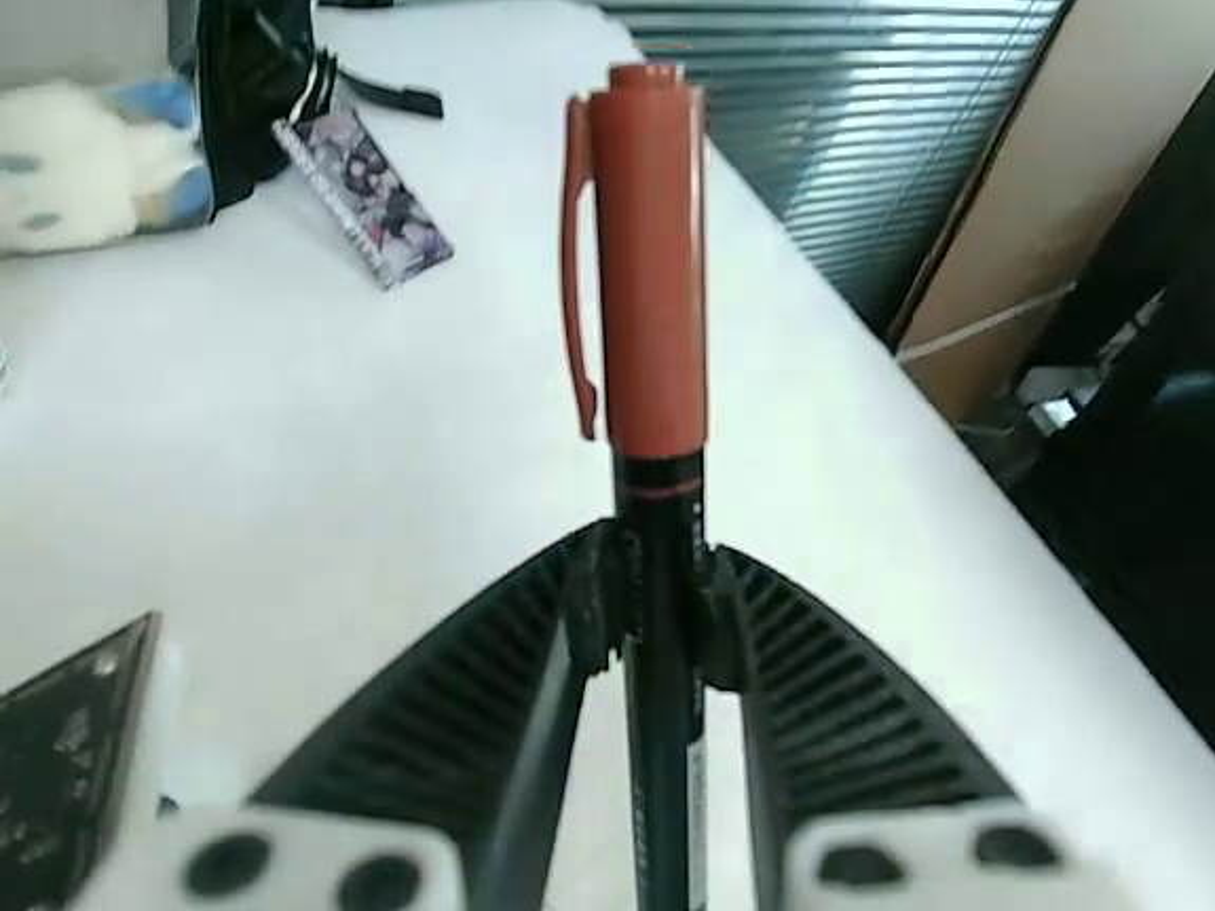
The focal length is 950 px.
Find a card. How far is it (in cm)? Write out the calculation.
Position in the image: (362, 193)
Opposite edges: (311, 121), (421, 271)
Span in pixels = √((421 − 311)² + (271 − 121)²) = 186 px
Actual span ≈ 10.0 cm
Depth = focal length × actual span / span in pixels = 950 × 10.0 / 186 = 51.1 cm
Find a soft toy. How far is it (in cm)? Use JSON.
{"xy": [85, 151], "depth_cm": 42.5}
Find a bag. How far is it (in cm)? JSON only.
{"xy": [231, 24], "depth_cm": 44.9}
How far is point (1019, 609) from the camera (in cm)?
52.9
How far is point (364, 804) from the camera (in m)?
0.081
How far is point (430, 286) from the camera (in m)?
0.535
